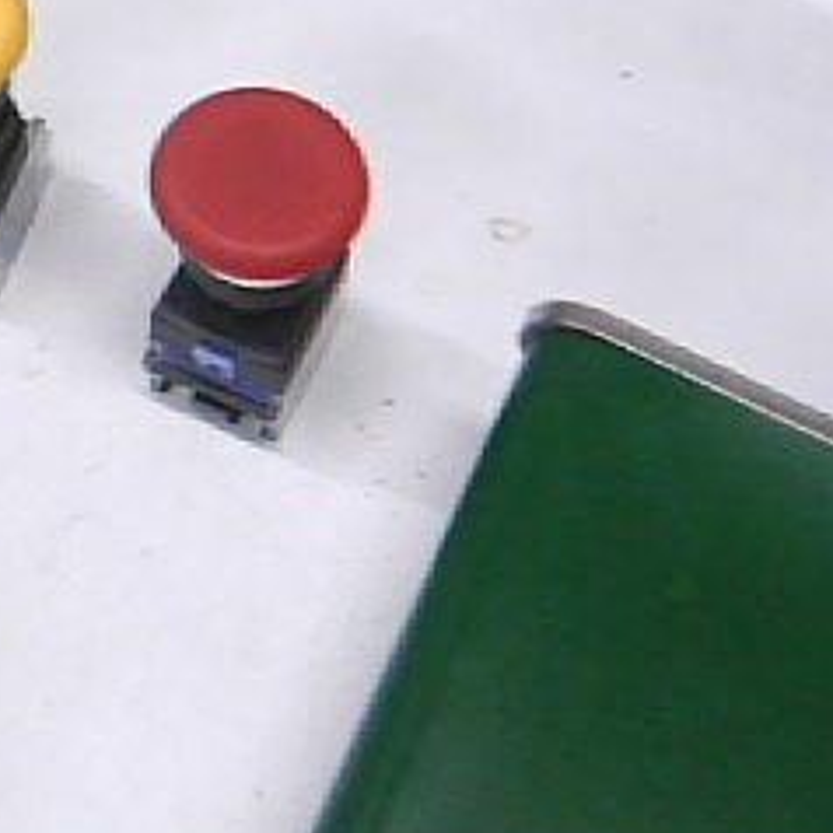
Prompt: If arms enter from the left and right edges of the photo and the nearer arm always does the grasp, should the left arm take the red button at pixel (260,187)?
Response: yes

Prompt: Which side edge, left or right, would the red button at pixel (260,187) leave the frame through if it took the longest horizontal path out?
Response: right

